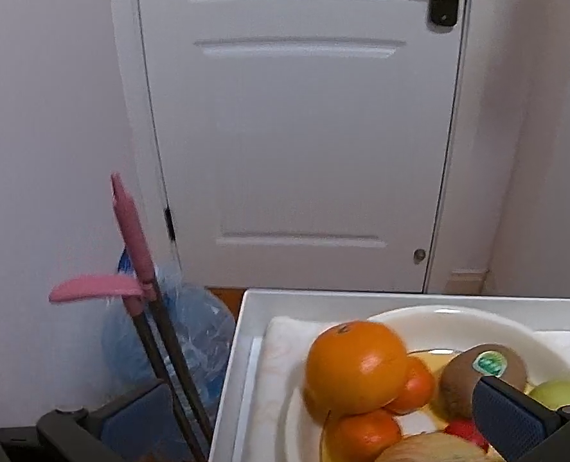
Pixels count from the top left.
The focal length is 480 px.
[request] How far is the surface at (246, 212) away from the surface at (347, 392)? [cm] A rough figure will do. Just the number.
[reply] 113
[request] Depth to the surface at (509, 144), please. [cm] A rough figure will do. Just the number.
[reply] 115
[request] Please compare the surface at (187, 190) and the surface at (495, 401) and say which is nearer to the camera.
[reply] surface at (495, 401)
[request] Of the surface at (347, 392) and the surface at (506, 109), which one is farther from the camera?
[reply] surface at (506, 109)
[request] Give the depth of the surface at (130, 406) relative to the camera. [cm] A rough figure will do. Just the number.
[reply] 11
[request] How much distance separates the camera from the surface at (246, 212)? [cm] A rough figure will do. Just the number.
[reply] 135
